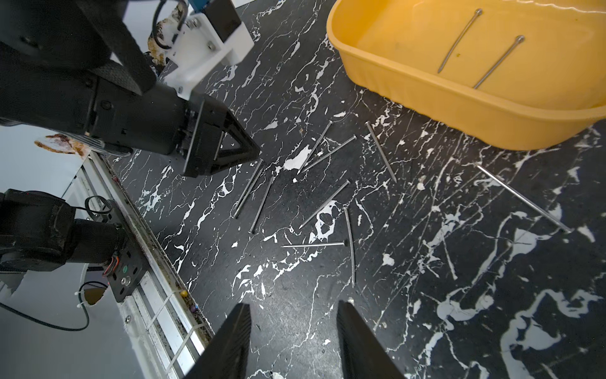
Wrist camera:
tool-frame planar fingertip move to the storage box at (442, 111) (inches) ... 5.2 to the right / 2.5 up
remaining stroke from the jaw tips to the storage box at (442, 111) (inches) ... 5.5
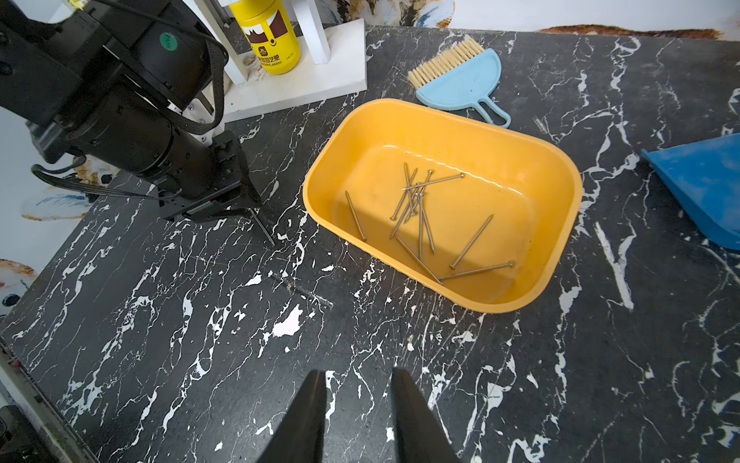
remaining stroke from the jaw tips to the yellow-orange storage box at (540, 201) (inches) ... 7.6
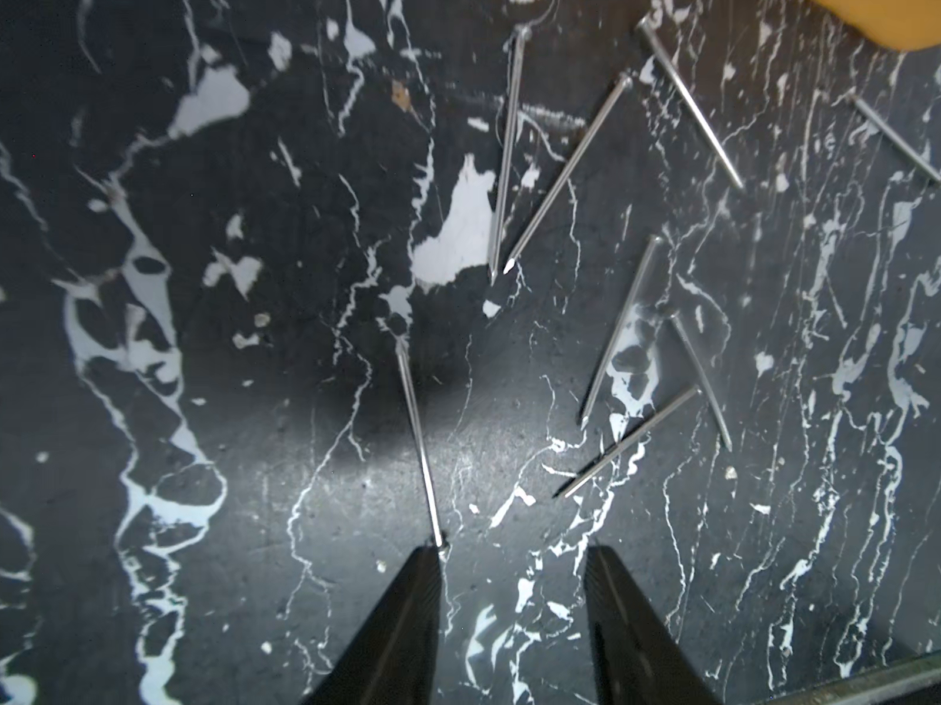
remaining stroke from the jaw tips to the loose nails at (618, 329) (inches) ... 3.0
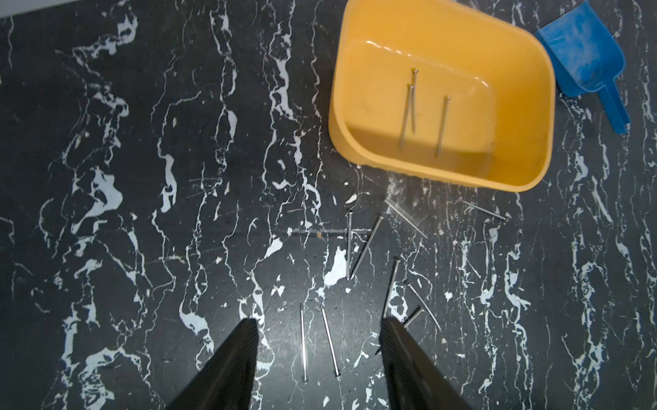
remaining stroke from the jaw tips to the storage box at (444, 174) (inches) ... 5.4
